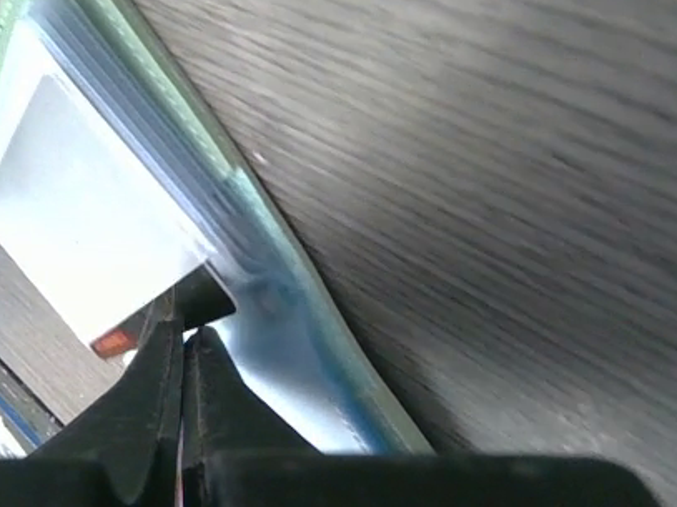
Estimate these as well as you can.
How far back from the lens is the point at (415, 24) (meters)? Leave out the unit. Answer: 0.086
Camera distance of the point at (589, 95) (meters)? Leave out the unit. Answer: 0.078
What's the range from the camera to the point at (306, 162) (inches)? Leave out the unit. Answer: 4.4
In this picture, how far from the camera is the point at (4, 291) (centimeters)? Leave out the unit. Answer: 27.6
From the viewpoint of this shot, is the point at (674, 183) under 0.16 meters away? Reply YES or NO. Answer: YES
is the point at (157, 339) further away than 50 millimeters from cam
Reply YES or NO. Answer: YES
